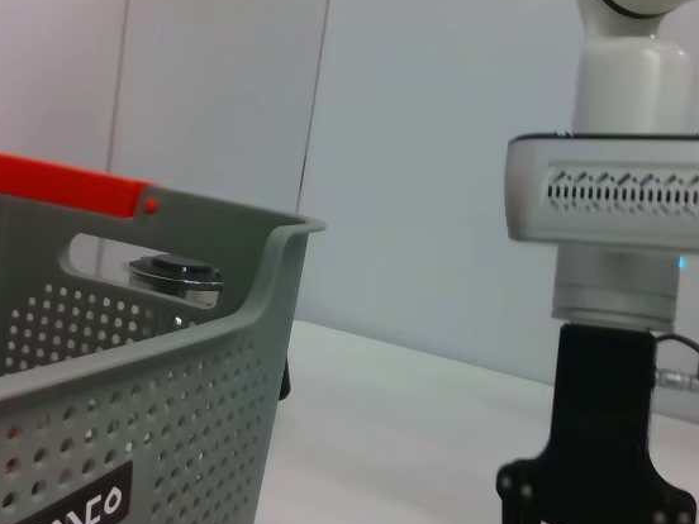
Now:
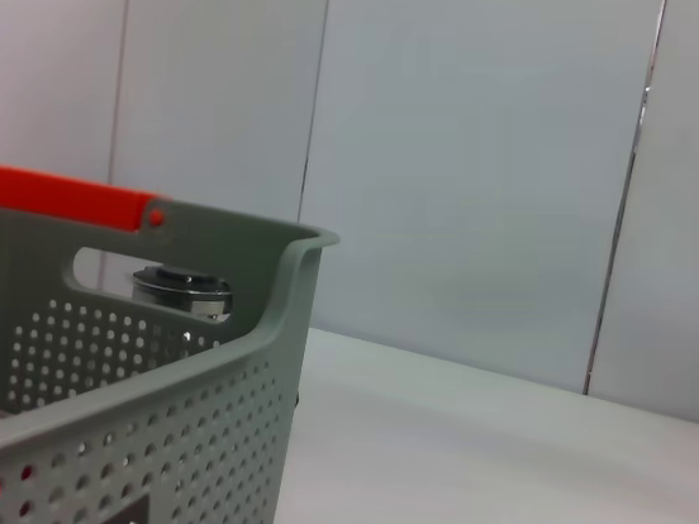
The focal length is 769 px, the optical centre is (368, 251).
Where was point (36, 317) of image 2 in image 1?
[32, 301]
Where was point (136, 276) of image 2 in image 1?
[132, 265]
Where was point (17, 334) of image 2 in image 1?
[13, 317]
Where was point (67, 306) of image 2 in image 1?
[63, 291]
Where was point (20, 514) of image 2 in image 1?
[6, 470]
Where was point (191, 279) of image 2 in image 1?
[186, 269]
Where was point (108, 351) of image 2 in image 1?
[101, 334]
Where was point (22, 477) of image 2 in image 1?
[8, 436]
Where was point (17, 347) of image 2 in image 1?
[13, 330]
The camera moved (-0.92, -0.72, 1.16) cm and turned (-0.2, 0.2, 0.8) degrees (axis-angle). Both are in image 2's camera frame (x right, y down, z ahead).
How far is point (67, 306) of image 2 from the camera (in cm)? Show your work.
In image 1: (63, 291)
Lens distortion: small
Without the rotation = (63, 291) rotated by (0.2, -0.2, -0.8) degrees = (61, 293)
Disparity in y = 293 - 306 = -13 px
Pixels from centre = 293 - 251 = 42 px
Depth = (focal length × move down - pixels from centre × move ahead) / disparity = (769 × (-0.72) - 42 × 1.16) / (-13) = (-553.68 - 48.72) / (-13) = -602.4 / (-13) = 46.3 cm
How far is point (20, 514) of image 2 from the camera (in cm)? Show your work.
In image 1: (6, 470)
Lens distortion: small
Without the rotation = (6, 470) rotated by (0.2, -0.2, -0.8) degrees = (6, 473)
Disparity in y = 473 - 514 = -41 px
Pixels from centre = 473 - 251 = 222 px
Depth = (focal length × move down - pixels from centre × move ahead) / disparity = (769 × (-0.72) - 222 × 1.16) / (-41) = (-553.68 - 257.52) / (-41) = -811.2 / (-41) = 19.8 cm
